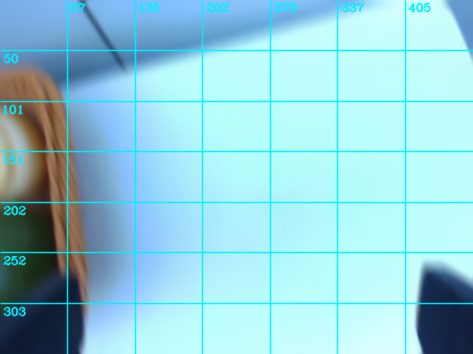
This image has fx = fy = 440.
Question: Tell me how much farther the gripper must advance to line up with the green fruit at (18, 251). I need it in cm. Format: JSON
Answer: {"answer_cm": 14}

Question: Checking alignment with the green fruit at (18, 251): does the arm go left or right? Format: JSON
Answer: {"answer": "left"}

